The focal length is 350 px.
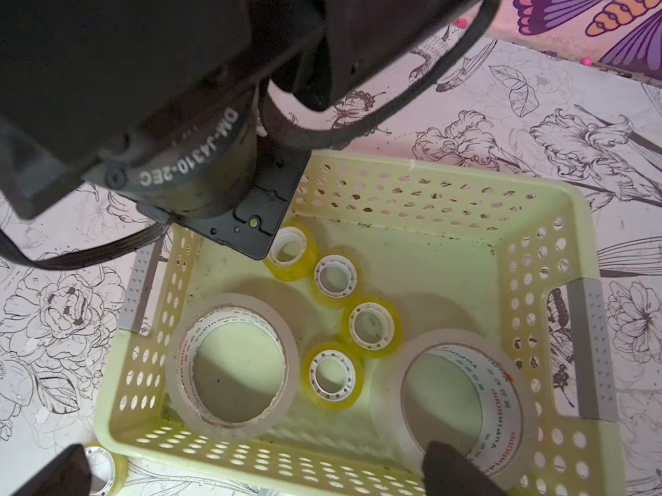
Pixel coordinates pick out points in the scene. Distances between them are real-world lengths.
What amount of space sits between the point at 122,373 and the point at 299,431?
14.4 cm

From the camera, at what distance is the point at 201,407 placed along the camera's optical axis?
0.245 metres

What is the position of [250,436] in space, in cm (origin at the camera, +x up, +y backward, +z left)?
(-11.7, -22.2, 5.5)

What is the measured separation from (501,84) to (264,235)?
1.165 ft

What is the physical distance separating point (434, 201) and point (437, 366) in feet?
0.410

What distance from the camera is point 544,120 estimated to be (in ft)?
1.372

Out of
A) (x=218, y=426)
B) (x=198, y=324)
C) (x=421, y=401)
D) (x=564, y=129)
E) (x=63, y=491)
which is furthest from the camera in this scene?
(x=564, y=129)

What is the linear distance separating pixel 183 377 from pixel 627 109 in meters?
0.495

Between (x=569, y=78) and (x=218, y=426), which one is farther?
(x=569, y=78)

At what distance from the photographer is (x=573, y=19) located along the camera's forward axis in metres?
0.455

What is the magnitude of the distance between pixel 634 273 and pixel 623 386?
9.5 cm

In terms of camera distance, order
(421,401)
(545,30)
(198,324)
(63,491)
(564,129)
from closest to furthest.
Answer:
(63,491) < (198,324) < (421,401) < (564,129) < (545,30)

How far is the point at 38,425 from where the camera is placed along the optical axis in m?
0.238

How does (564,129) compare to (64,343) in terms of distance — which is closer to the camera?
(64,343)

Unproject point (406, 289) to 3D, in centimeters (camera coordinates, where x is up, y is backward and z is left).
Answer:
(-3.5, -32.9, -6.2)

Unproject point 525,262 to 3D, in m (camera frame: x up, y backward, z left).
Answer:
(-0.012, -0.319, -0.149)

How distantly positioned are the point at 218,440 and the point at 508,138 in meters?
0.381

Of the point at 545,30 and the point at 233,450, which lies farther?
the point at 545,30

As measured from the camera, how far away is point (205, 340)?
0.922ft

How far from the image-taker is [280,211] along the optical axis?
18.3 cm

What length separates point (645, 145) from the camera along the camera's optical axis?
0.421 metres

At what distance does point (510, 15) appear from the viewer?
1.523ft

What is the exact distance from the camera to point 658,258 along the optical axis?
37.6cm
